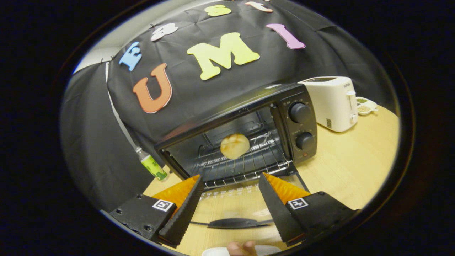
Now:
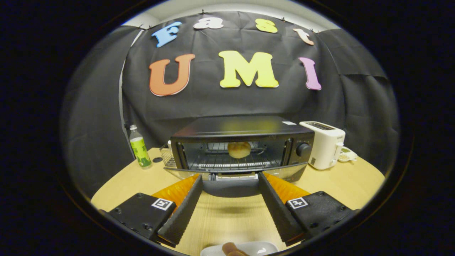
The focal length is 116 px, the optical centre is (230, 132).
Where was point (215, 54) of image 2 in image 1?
[184, 54]
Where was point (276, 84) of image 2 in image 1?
[257, 56]
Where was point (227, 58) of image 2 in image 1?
[196, 52]
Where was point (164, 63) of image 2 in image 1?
[144, 82]
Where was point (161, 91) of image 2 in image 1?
[154, 108]
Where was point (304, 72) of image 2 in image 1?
[279, 36]
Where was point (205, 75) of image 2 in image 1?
[184, 76]
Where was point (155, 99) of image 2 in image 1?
[152, 116]
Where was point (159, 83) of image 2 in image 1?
[148, 101]
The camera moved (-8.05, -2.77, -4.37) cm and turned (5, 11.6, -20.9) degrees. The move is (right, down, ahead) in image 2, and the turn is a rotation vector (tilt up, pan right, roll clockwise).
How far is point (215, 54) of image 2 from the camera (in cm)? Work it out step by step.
Same point in image 1: (184, 54)
Lens distortion: too large to triangulate
Depth ≈ 50.3 cm
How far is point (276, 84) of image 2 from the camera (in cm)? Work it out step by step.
Same point in image 1: (257, 56)
Lens distortion: too large to triangulate
Depth ≈ 54.8 cm
